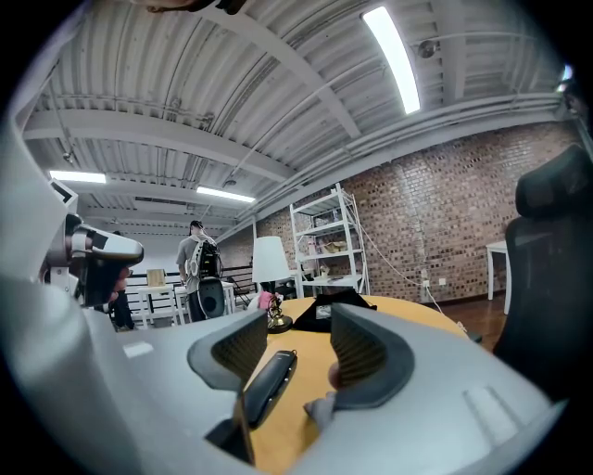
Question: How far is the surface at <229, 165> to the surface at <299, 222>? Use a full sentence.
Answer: The direct distance between the surface at <229, 165> and the surface at <299, 222> works out to 2.08 m.

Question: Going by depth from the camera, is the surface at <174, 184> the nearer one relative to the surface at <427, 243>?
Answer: nope

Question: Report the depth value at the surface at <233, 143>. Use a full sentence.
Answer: Relative to the camera, the surface at <233, 143> sits at a depth of 1.96 m.

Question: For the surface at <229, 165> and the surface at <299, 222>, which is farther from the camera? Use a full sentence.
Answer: Measured from the camera, the farther of the surface at <229, 165> and the surface at <299, 222> is the surface at <299, 222>.

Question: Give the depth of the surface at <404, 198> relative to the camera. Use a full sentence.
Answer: The camera's distance to the surface at <404, 198> comes out to 1.92 m.

